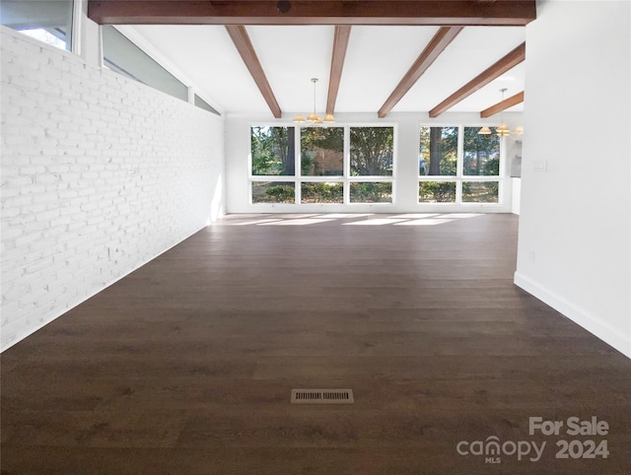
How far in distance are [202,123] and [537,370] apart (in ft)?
24.5

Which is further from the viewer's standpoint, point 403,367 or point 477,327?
point 477,327

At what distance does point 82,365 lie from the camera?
2.53m

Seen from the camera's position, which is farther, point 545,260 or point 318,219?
point 318,219

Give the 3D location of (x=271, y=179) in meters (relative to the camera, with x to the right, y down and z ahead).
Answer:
(-1.17, -1.53, 11.21)

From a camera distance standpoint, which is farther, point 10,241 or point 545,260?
point 545,260

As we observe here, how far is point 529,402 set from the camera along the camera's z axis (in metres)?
2.12

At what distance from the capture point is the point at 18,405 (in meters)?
2.09

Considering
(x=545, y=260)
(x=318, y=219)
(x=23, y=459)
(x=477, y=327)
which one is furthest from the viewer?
(x=318, y=219)

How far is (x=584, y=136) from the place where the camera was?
3.14 metres

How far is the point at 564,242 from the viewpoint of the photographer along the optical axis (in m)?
3.40

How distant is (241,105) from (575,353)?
29.2ft

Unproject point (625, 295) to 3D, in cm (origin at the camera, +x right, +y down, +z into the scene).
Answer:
(199, 37, 271)

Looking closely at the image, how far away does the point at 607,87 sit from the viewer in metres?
2.87

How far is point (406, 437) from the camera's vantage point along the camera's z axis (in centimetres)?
185

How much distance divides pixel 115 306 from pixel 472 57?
572cm

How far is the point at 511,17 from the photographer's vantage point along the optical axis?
155 inches

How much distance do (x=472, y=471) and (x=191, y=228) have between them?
6652 millimetres

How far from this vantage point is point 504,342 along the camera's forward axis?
286 cm

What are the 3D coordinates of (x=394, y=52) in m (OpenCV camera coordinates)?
(1.12, -2.60, 5.94)

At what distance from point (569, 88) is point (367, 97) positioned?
5.91m

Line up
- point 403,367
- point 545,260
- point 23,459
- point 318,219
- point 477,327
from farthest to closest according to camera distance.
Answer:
point 318,219 → point 545,260 → point 477,327 → point 403,367 → point 23,459

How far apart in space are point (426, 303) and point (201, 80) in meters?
5.82
